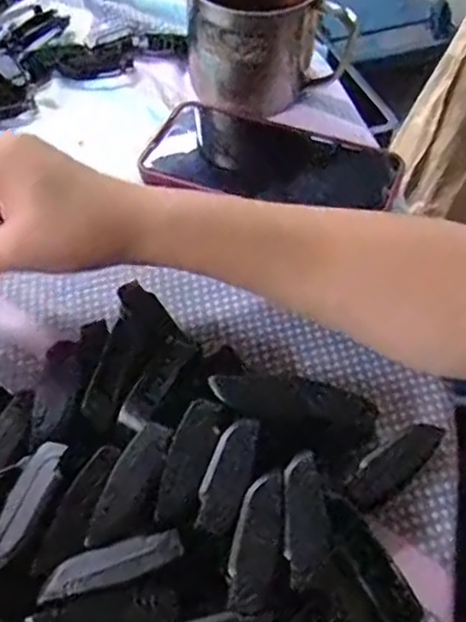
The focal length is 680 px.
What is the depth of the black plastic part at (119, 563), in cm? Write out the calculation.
Opposite edges: (41, 588), (182, 545)
Real span ≈ 5.6 cm
Apparent span = √((182 - 41)² + (588 - 545)²) = 147 px
Distance = focal length · real span / apparent span = 680 · 5.6 / 147 = 25.9 cm
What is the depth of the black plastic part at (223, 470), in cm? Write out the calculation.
Opposite edges: (254, 420), (206, 532)
Real span ≈ 5.1 cm
Apparent span = √((254 - 206)² + (532 - 420)²) = 122 px
Distance = focal length · real span / apparent span = 680 · 5.1 / 122 = 28.4 cm
